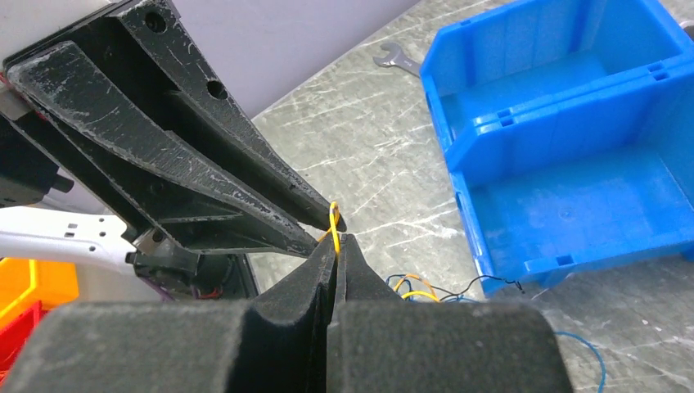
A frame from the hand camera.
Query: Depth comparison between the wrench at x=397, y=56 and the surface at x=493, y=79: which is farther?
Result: I think the wrench at x=397, y=56.
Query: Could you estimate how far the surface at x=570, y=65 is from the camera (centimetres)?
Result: The camera is 47.1 cm from the surface at x=570, y=65.
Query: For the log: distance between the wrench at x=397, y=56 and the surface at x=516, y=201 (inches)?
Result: It's about 12.7 in.
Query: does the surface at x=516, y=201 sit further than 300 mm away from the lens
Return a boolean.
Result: True
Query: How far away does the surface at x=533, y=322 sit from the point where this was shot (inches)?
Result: I'd say 1.3 in.
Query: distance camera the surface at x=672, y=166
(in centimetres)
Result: I'd estimate 37.2 cm.
